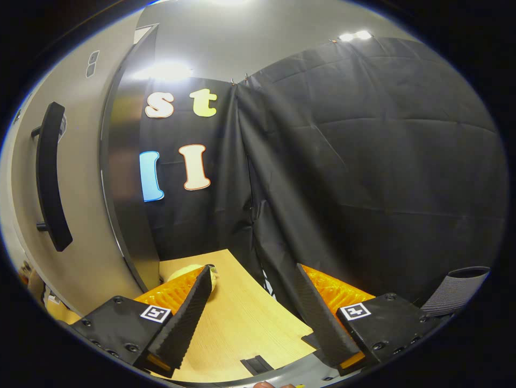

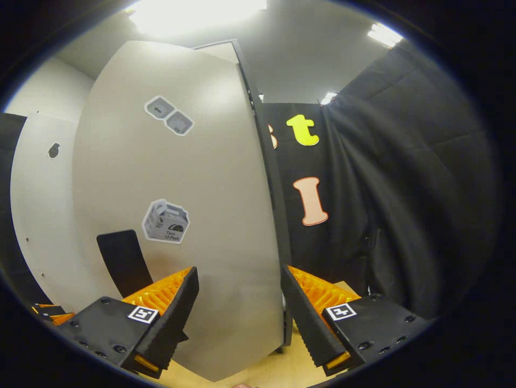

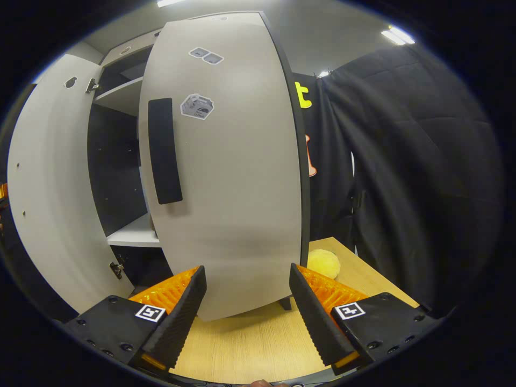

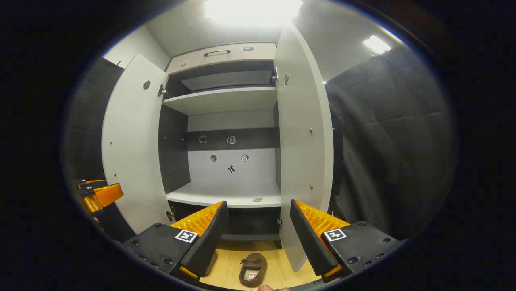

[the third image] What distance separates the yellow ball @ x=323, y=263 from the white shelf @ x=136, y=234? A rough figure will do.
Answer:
595 millimetres
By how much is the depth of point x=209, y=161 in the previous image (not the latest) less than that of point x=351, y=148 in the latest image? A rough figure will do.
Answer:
593 millimetres
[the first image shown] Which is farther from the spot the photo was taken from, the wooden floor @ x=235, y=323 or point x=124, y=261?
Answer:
the wooden floor @ x=235, y=323
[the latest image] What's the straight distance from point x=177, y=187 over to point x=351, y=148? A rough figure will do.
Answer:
1197 millimetres
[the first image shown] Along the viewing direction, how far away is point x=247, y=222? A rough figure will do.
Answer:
1091 millimetres
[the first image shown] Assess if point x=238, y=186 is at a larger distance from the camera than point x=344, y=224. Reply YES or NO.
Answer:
YES
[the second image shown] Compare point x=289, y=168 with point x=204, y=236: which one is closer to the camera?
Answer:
point x=204, y=236
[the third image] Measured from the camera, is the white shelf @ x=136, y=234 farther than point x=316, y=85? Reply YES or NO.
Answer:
NO
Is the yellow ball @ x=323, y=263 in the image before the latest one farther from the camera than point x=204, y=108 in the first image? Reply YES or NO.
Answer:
NO
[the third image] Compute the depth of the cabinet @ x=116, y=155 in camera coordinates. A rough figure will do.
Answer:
401 millimetres
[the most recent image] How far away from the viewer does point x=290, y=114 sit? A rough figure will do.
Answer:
270 millimetres
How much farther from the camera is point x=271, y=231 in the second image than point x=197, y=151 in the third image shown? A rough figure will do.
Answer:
34 millimetres
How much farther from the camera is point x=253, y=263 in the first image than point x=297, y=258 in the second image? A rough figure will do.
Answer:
164 millimetres
